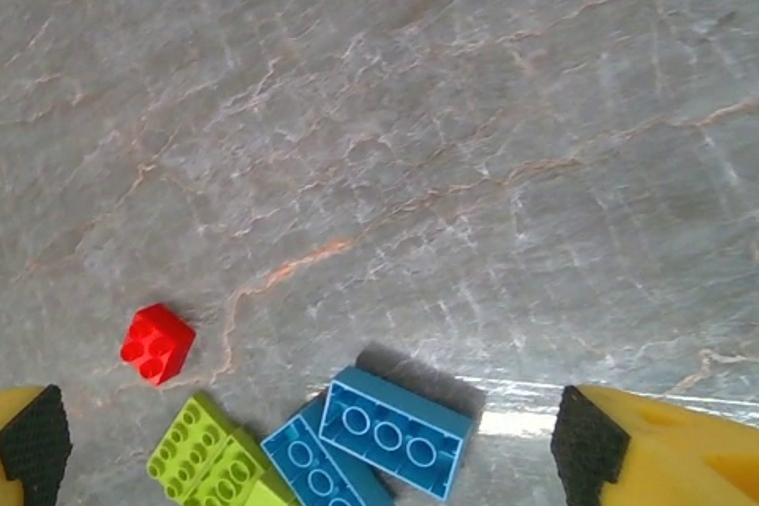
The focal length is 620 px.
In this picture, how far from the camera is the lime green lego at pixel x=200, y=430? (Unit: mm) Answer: 347 millimeters
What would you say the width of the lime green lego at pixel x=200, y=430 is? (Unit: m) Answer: 0.032 meters
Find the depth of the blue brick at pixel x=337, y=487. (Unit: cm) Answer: 29.7 centimeters
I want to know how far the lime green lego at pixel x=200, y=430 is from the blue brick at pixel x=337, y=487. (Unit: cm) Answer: 9.0 centimeters
